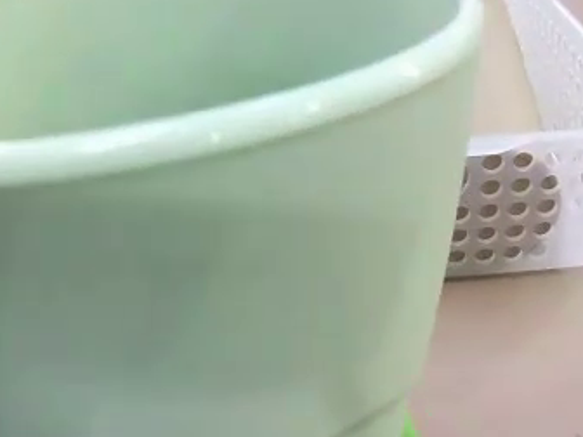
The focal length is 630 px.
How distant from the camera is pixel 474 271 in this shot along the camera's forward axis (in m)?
0.261

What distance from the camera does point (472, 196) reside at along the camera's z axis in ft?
0.754

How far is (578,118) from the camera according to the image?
0.945 ft

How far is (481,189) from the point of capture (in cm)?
22.7

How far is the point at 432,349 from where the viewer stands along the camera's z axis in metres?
0.235

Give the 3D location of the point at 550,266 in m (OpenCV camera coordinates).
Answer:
(0.113, 0.020, 0.260)

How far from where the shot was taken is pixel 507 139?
213mm

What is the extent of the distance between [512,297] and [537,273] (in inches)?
0.82

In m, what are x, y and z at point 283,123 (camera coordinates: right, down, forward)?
(-0.001, -0.007, 0.049)

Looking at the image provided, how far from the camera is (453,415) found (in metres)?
0.208

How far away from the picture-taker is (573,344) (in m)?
0.225

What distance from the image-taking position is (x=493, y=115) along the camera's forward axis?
0.249 meters

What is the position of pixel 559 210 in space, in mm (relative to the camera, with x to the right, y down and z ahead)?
(106, -3, 234)
